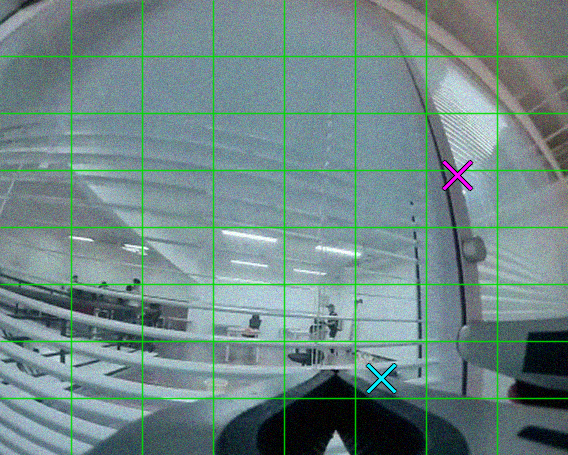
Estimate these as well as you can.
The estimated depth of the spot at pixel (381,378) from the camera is 0.059 m.
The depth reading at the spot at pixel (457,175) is 0.226 m.
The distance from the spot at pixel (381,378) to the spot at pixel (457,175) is 0.293 m.
